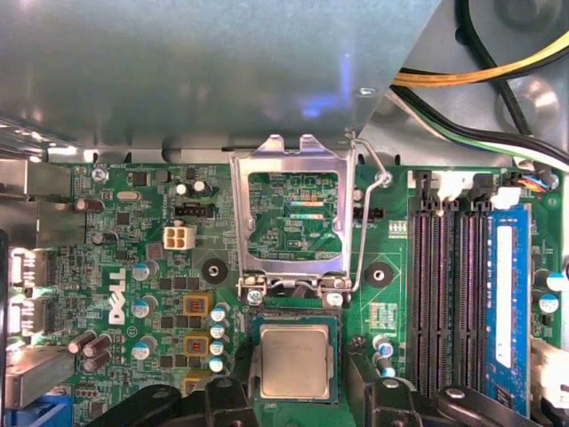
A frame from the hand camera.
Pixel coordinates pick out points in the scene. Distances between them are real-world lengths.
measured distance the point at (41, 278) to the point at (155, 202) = 6.4 cm
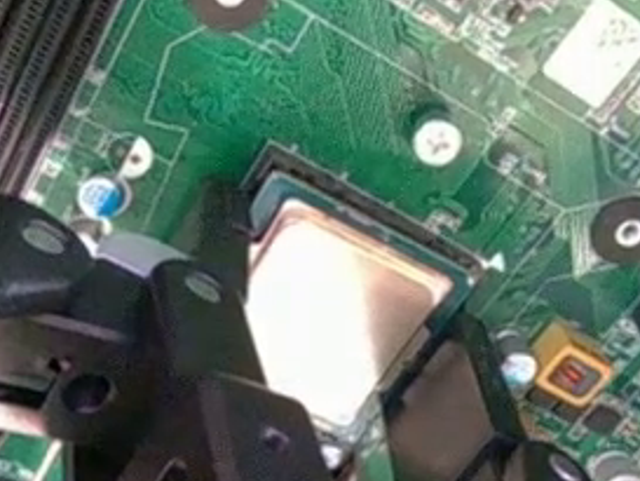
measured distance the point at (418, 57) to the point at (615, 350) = 6.5 cm
